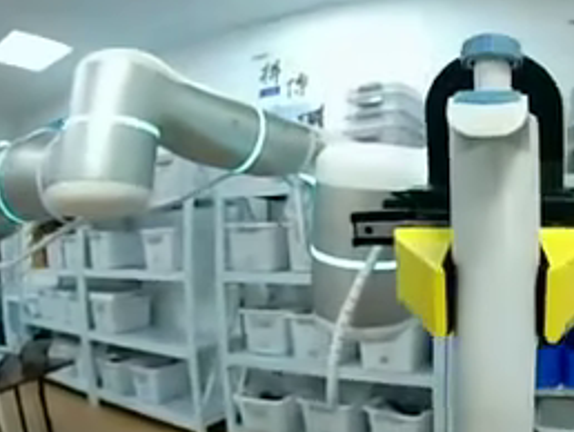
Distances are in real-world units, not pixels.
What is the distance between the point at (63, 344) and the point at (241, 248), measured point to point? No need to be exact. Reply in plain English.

Straight-line distance, the point at (63, 344) to the point at (241, 248): 221 centimeters.

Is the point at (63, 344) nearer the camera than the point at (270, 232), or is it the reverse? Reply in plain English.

Between the point at (63, 344) and the point at (270, 232), the one that comes first in depth is the point at (270, 232).

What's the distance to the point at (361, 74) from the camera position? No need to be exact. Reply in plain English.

The camera sees the point at (361, 74) at a depth of 266 centimeters.

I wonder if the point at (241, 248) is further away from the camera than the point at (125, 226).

No.

